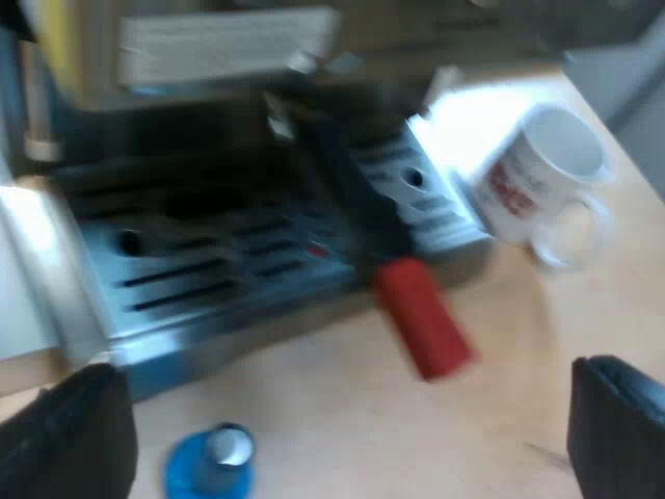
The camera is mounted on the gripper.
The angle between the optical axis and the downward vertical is 39°.
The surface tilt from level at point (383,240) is 6°.
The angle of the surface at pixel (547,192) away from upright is 2°.
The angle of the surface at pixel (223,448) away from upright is 87°.
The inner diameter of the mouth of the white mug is 7.7cm.
